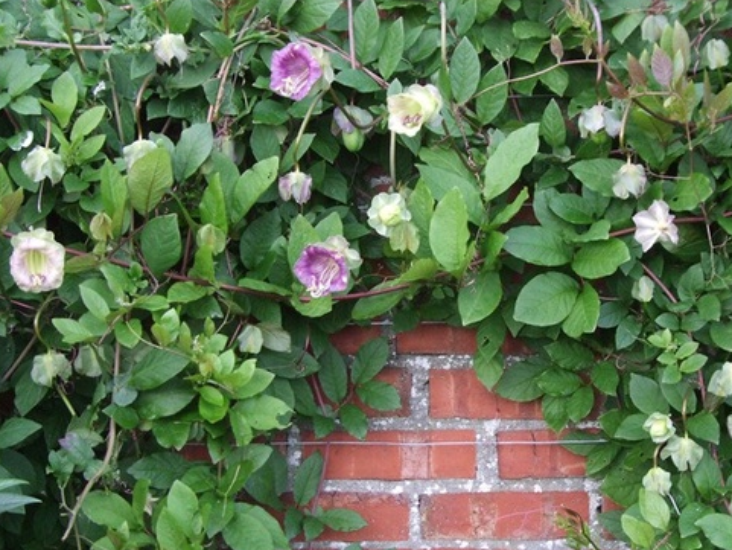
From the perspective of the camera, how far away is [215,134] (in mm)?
1218

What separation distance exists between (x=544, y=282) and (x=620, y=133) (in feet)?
0.66

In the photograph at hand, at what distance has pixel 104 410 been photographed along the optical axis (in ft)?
3.67

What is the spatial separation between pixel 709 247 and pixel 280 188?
53 centimetres

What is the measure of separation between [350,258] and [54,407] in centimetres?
43

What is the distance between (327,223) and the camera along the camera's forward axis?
1174mm

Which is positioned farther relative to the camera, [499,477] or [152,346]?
[499,477]

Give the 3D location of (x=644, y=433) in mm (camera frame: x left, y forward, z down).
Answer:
(-344, 1251, 196)

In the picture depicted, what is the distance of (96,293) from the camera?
42.9 inches

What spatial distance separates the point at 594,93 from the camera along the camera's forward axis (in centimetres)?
126

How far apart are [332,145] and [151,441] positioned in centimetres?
44

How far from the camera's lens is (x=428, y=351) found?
1319 millimetres

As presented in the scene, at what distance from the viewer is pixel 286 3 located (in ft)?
3.95

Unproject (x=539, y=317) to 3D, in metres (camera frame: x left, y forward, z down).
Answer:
(-0.21, 1.21, 0.05)

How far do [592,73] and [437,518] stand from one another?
2.02 ft

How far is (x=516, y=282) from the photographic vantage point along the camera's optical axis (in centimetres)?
129

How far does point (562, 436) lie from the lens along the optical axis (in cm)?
133

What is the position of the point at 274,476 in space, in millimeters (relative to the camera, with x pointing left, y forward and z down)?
(117, 1254, 256)

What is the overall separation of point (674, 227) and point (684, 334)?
135mm
